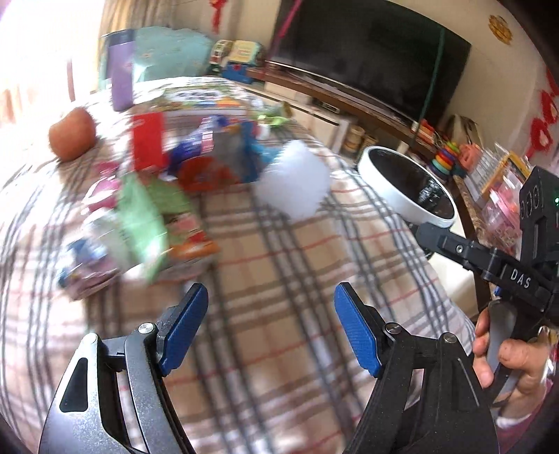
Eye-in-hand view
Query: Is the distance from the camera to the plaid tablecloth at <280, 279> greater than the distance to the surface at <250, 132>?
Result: no
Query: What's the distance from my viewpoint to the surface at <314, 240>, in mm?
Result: Roughly 199 mm.
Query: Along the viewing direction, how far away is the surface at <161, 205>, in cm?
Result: Somewhere near 14.2 cm.
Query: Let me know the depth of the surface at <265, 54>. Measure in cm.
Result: Depth: 121.6 cm.
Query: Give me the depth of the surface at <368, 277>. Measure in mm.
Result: Roughly 189 mm.
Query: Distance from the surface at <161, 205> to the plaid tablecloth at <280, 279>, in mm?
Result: approx 107 mm
